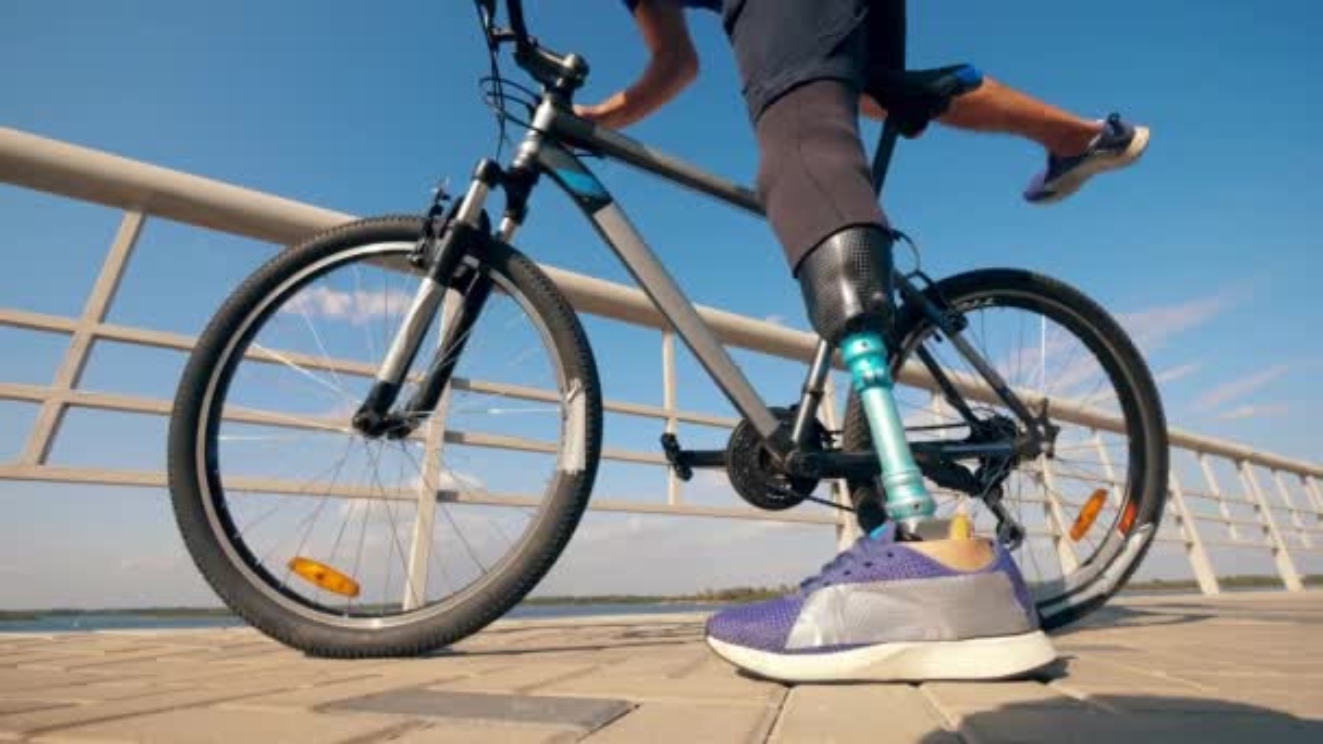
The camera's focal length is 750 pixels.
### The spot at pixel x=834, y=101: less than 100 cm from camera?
Yes

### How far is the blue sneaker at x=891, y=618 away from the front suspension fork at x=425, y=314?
74 cm

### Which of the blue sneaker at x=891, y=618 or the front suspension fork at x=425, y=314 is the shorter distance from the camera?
The blue sneaker

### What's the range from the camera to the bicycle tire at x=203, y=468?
103 cm

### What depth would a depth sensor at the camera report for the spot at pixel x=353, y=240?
110 cm

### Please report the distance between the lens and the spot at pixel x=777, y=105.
87 cm

